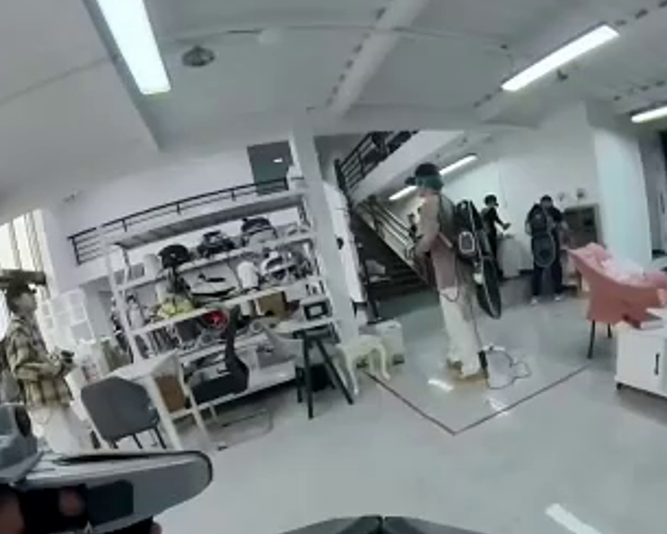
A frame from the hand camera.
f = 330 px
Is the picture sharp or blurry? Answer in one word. Blurry
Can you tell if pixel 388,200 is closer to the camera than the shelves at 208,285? No
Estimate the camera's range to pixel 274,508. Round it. I'd say 1.4m.
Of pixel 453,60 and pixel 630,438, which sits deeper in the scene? Looks like pixel 453,60.
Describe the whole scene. This is a bright indoor workspace with white walls and a shiny pale floor, where several people are standing. A tall rack full of assorted gear stands near a staircase, with chairs and tables around it. Part of the gripper shows along the bottom edge.
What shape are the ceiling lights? They are long, narrow rectangles.
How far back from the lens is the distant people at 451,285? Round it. Roughly 2.4m.
